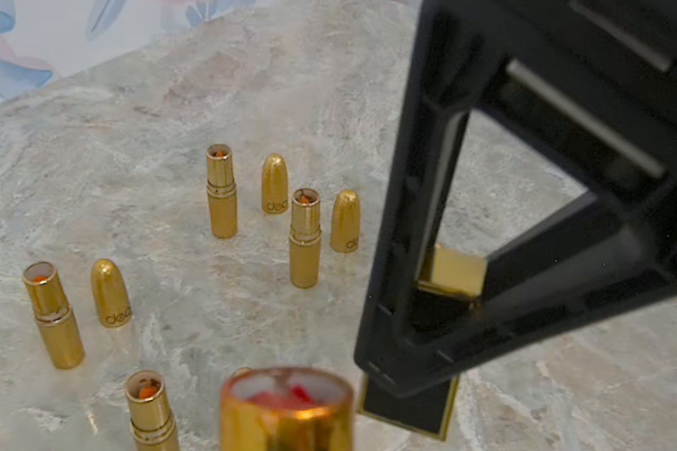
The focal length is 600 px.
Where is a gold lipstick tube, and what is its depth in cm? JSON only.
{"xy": [222, 189], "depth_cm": 39.2}
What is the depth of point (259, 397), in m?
0.07
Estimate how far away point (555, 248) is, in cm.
13.9
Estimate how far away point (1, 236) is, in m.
0.42
